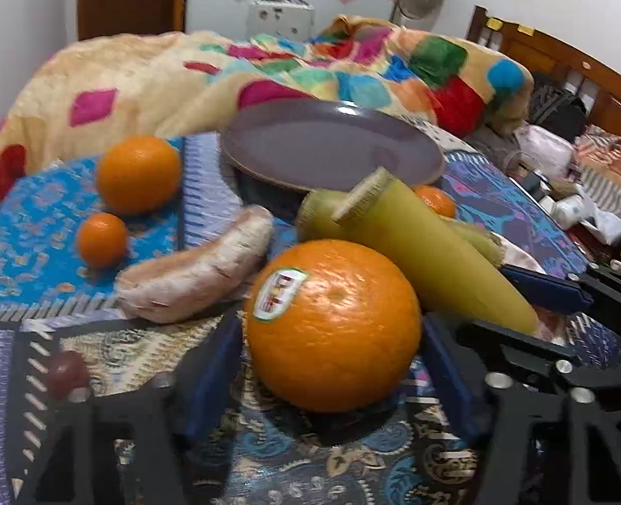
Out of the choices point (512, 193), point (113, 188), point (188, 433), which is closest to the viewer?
point (188, 433)

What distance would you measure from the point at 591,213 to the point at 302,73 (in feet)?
2.60

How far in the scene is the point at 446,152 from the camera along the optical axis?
0.965 ft

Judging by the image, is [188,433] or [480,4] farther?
[480,4]

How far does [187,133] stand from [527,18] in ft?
5.30

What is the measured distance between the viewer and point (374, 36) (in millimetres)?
759

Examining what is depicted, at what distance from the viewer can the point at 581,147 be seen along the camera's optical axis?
0.70m

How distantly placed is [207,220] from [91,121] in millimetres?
393

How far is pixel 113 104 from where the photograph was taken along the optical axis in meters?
0.39

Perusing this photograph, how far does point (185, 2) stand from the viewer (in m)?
1.32

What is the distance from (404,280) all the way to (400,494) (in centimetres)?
8.6

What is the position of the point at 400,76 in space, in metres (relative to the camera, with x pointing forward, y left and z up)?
(0.640, -0.213, 0.425)

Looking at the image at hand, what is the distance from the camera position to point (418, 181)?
21.8cm

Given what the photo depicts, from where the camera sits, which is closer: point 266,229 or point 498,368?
point 498,368

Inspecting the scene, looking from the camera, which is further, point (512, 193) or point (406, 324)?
point (512, 193)

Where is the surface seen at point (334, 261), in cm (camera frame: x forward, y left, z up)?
(10.7, -0.8, -0.3)

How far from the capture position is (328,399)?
0.09 metres

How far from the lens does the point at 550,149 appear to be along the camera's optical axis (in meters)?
0.70

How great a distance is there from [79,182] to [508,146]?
0.90 metres

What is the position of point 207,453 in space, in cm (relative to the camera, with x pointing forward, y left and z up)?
(9.9, 4.2, -7.9)

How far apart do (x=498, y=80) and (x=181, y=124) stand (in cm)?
63.8

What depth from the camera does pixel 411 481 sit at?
93 mm

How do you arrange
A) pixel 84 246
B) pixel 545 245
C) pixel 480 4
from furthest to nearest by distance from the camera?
pixel 480 4 → pixel 545 245 → pixel 84 246
